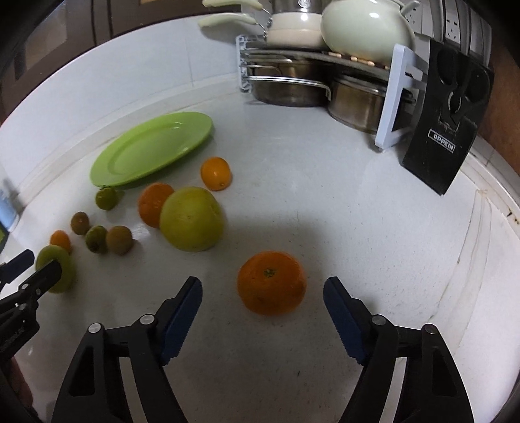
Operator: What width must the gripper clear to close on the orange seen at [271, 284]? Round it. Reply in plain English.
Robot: Roughly 4 cm.
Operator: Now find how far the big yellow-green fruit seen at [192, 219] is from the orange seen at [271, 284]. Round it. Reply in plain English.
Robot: Somewhere around 7 cm.
